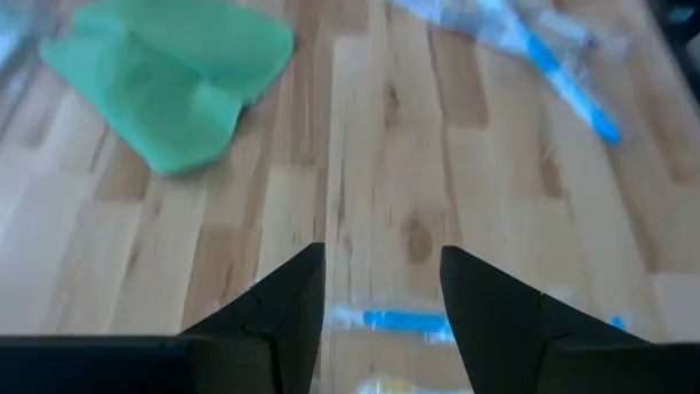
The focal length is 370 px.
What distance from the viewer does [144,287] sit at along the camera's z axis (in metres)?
0.237

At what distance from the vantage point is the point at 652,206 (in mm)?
274

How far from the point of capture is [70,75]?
1.001 ft

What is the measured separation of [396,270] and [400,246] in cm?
1.7

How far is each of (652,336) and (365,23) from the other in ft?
1.099

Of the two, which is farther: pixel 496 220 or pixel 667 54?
pixel 667 54

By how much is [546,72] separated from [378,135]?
0.165 metres

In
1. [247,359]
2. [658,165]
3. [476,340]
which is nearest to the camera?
[247,359]

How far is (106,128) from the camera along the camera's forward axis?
0.961 feet

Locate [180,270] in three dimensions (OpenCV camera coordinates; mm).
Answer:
(-112, 48, 243)

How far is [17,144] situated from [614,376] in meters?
0.381

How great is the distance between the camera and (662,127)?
0.309 metres

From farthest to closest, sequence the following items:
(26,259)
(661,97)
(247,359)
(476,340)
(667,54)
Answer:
(667,54) → (661,97) → (26,259) → (476,340) → (247,359)

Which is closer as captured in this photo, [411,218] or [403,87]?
[411,218]

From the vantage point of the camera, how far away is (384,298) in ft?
0.778

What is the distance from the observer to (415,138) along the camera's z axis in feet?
0.973

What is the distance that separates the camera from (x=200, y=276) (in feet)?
0.791

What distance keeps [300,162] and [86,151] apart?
0.166m

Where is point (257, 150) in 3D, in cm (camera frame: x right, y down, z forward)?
(-7.2, -3.6, 28.8)

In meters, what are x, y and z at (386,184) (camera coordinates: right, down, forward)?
(0.027, -0.009, 0.277)

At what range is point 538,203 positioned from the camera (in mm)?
273

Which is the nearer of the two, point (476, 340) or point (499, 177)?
point (476, 340)

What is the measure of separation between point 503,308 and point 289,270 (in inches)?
1.84
